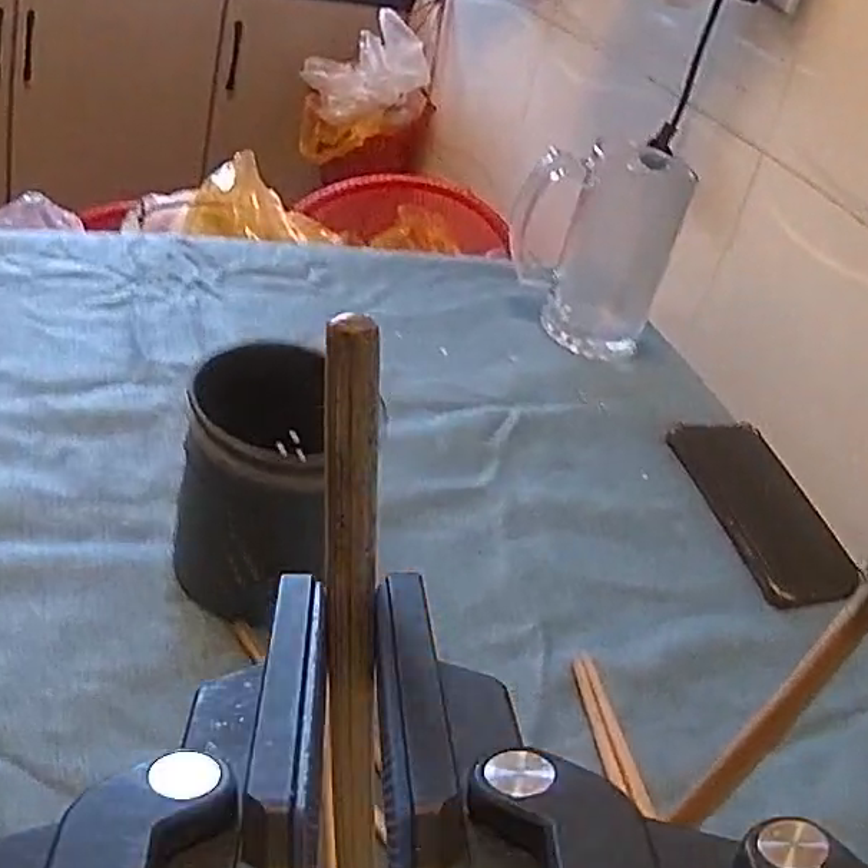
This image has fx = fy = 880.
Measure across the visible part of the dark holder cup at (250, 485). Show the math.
Actual size ≈ 12.2 cm
Edge pixels: (246, 621), (255, 344)
Apparent size = √((255 - 246)² + (621 - 344)²) = 277 px
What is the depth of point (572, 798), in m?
0.075
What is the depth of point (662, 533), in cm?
48.9
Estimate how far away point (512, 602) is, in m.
0.423
